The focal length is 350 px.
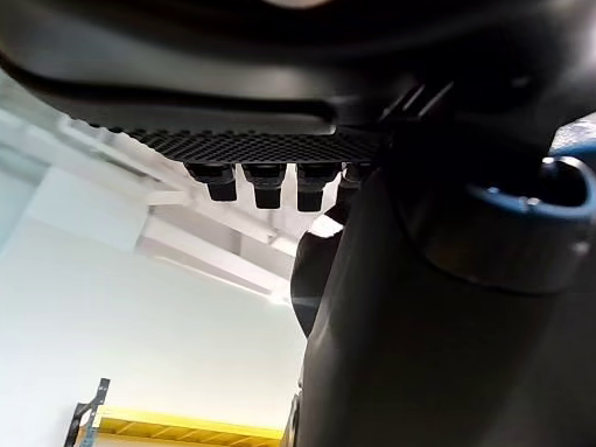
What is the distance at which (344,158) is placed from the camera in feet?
0.270

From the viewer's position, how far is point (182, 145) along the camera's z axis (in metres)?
0.082

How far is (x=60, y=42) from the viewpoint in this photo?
0.182 ft

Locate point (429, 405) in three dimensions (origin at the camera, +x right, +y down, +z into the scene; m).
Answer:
(0.024, 0.033, 0.063)

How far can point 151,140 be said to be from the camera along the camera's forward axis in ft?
0.269

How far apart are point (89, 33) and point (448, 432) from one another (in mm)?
91

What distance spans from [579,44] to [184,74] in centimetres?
5.9

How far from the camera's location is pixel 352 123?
0.066m

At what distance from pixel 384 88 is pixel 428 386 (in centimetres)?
5.1

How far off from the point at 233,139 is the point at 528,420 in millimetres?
83

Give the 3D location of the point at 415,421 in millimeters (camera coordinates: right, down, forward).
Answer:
(22, 37, 65)

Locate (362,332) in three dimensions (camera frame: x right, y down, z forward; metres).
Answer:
(0.011, 0.019, 0.063)

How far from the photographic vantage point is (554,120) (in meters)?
0.054

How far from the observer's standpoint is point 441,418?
0.064 metres

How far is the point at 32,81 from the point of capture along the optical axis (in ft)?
0.208

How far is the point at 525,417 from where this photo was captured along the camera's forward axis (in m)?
0.069

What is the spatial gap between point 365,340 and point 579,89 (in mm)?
52

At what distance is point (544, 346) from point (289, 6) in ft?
0.223
